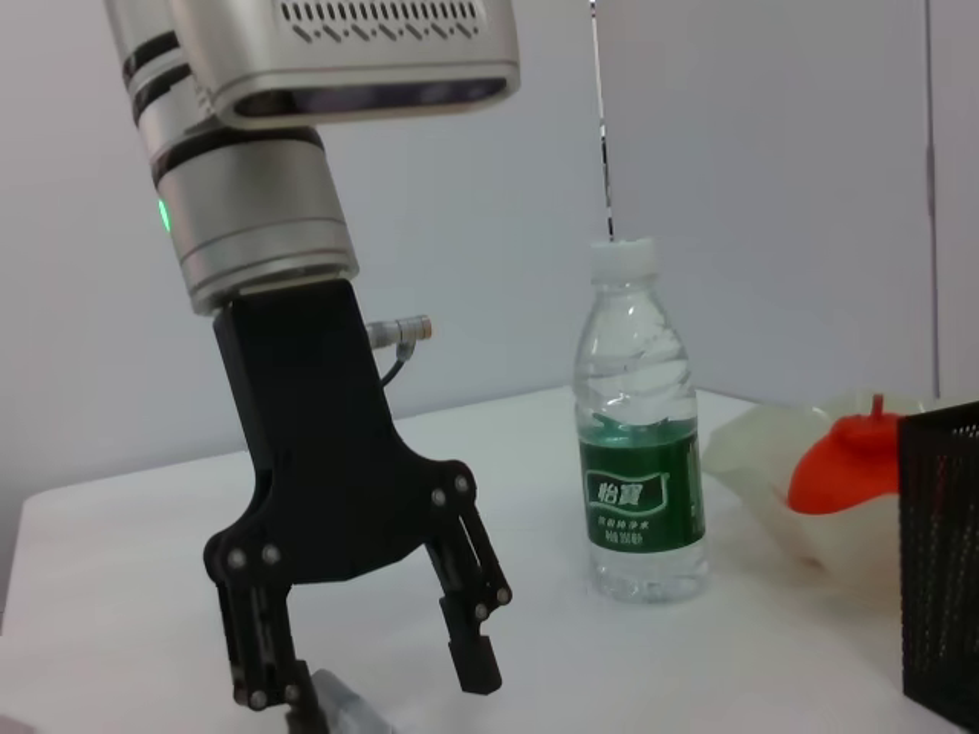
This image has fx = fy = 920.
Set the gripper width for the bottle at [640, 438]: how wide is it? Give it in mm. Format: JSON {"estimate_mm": 57}
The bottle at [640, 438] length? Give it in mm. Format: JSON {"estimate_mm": 174}
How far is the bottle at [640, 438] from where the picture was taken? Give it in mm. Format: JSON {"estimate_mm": 434}
